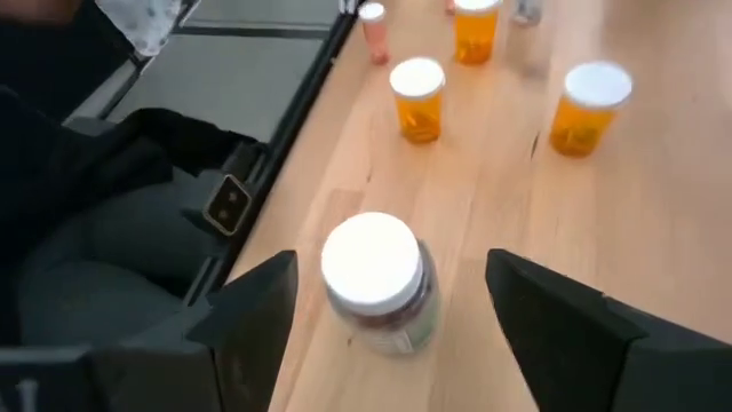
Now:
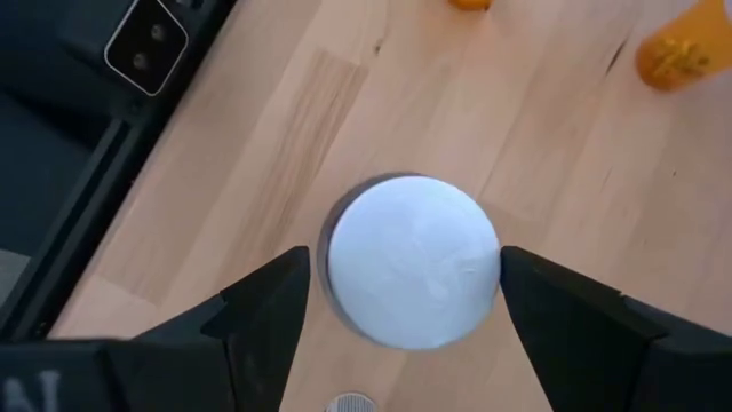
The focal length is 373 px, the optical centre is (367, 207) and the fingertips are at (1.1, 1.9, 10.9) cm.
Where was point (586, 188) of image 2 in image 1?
[543, 236]
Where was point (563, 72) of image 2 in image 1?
[498, 164]
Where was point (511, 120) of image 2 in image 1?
[470, 202]
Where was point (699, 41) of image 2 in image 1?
[576, 121]
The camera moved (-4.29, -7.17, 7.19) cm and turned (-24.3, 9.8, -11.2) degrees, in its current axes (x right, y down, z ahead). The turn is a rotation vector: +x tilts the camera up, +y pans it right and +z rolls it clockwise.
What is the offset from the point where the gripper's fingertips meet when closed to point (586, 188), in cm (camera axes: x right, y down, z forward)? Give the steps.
Match in image 1: (543, 236)
Lens distortion: small
Corrected for the turn = (543, 236) rotated by (24.3, -9.8, 11.2) degrees = (482, 104)
Shift in x = 482 − 586 = -104 px
Pixels from centre = 482 − 367 = 115 px
Depth = (focal length × move right − pixels from centre × move ahead) ÷ shift = (373 × (-4.29) − 115 × 7.19) ÷ (-104) = (-1600.17 − 826.85) ÷ (-104) = -2427.02 ÷ (-104) = 23.3 cm
Right of the camera = (x − centre x) × depth ÷ focal length = (586 − 367) × 23.3 ÷ 373 = 13.7 cm
Down from the camera = (y − centre y) × depth ÷ focal length = (188 − 207) × 23.3 ÷ 373 = -1.2 cm
Offset = (right, down, depth) − fingertips = (13.7, -1.2, 23.3) − (1.1, 1.9, 10.9) = (12.6, -3.1, 12.4) cm
Is that point where the fingertips would close? no
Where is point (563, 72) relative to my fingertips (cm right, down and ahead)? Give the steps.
Match in image 1: (498, 164)
Lens distortion: small
Corrected for the turn = (498, 164) rotated by (24.3, -9.8, 11.2) degrees = (465, 16)
Shift in x = 465 − 563 = -98 px
Pixels from centre = 465 − 367 = 98 px
Depth = (focal length × move right − pixels from centre × move ahead) ÷ shift = (373 × (-4.29) − 98 × 7.19) ÷ (-98) = (-1600.17 − 704.62) ÷ (-98) = -2304.79 ÷ (-98) = 23.5 cm
Right of the camera ≈ 12.5 cm
Down from the camera ≈ -8.6 cm
Offset = (right, down, depth) − fingertips = (12.5, -8.6, 23.5) − (1.1, 1.9, 10.9) = (11.4, -10.5, 12.6) cm
Is that point where the fingertips would close? no
